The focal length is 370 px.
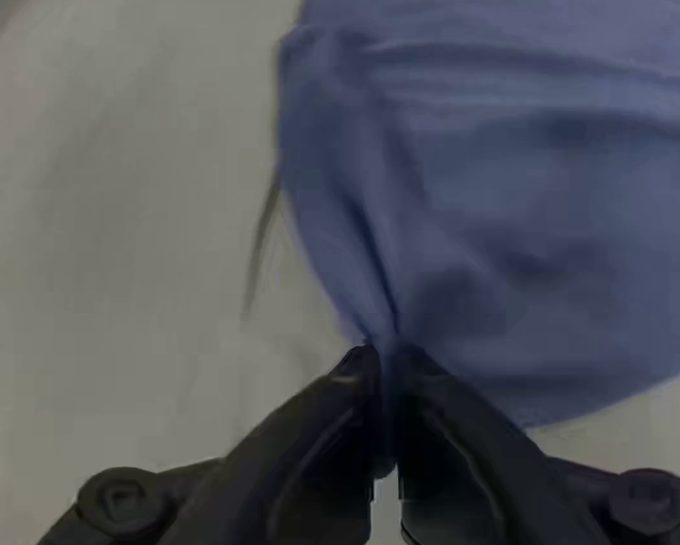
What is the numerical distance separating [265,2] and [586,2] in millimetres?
227

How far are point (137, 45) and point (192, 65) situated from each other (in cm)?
4.7

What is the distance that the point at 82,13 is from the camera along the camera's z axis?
0.593ft

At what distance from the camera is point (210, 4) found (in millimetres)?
164

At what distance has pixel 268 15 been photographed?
16.0 cm

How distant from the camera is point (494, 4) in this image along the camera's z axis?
17.3 cm

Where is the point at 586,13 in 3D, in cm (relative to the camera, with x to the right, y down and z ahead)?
(17.1, -17.3, 16.7)

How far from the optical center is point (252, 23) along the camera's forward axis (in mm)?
160

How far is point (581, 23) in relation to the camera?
0.166 metres

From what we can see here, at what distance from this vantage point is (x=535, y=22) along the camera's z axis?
16.8 cm

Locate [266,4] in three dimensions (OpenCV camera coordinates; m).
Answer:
(-0.045, -0.143, 0.160)

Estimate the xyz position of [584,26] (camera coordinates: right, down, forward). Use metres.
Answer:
(0.163, -0.157, 0.165)

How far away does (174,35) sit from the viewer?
161mm

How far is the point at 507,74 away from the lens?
0.169 m
